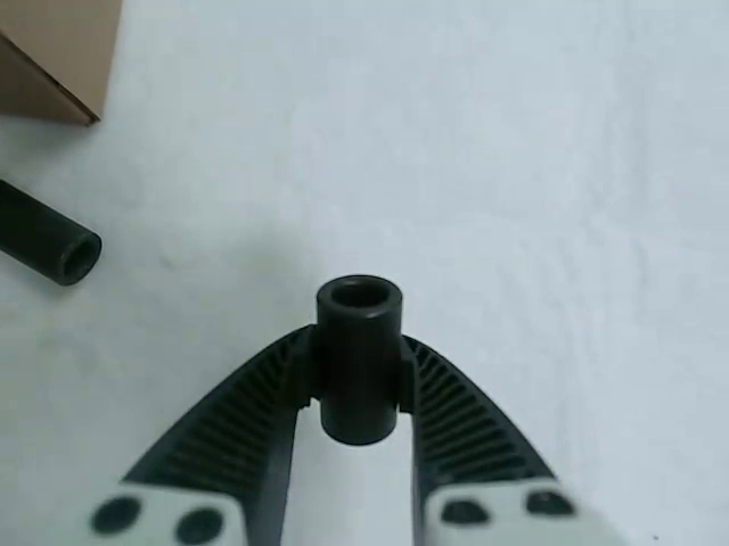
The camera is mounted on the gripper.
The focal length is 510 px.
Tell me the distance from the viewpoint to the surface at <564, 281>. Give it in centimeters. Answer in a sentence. From where the picture was taken, the surface at <564, 281> is about 16.5 cm away.
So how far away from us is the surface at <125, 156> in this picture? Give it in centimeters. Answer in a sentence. Looking through the camera, the surface at <125, 156> is about 16.7 cm away.
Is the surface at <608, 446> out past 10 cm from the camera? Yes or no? Yes.
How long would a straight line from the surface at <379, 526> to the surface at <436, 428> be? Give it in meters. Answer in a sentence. The direct distance between the surface at <379, 526> and the surface at <436, 428> works out to 0.078 m.
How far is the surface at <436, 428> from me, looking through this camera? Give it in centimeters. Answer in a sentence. The camera is separated from the surface at <436, 428> by 9.6 cm.
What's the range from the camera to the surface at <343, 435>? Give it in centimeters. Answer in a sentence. Relative to the camera, the surface at <343, 435> sits at a depth of 12.8 cm.
